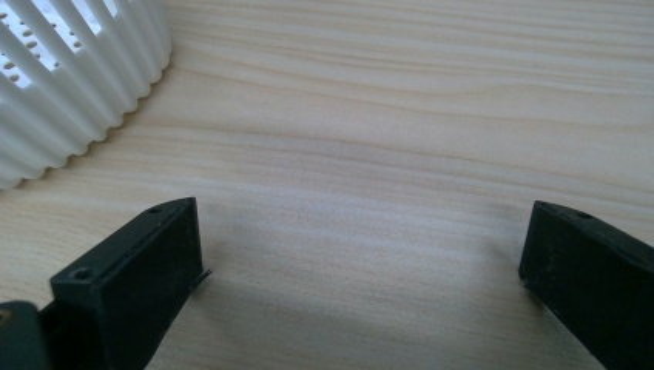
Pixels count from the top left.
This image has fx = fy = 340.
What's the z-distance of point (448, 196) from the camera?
13 cm
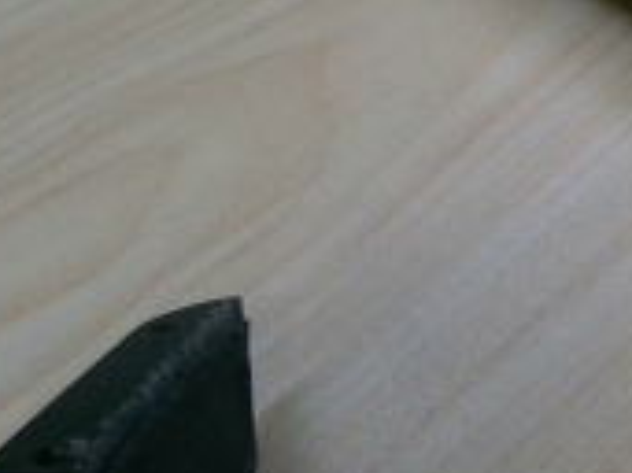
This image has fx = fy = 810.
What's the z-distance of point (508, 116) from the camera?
13 cm
